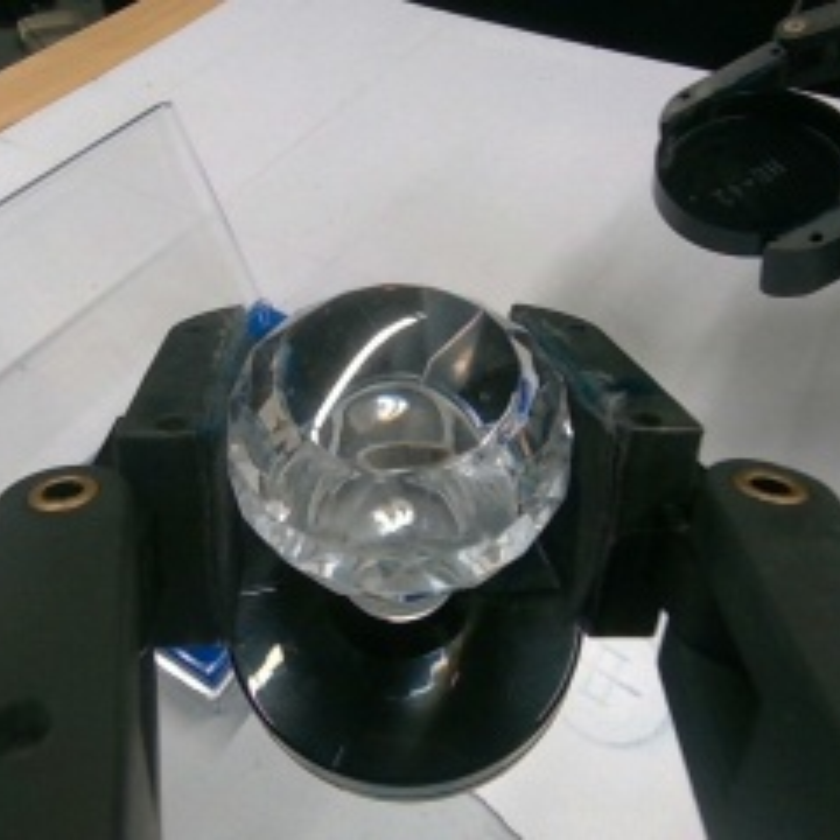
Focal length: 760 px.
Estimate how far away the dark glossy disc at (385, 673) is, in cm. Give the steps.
Physical size ≈ 4.2 cm
Opposite edges: (239, 669), (568, 678)
Size in the image = √((568 − 239)² + (678 − 669)²) = 329 px
Depth = focal length × physical size ÷ size in the image = 760 × 4.2 ÷ 329 = 9.7 cm
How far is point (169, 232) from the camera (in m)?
0.276
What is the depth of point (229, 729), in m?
0.213
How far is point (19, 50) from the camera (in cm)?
192.2
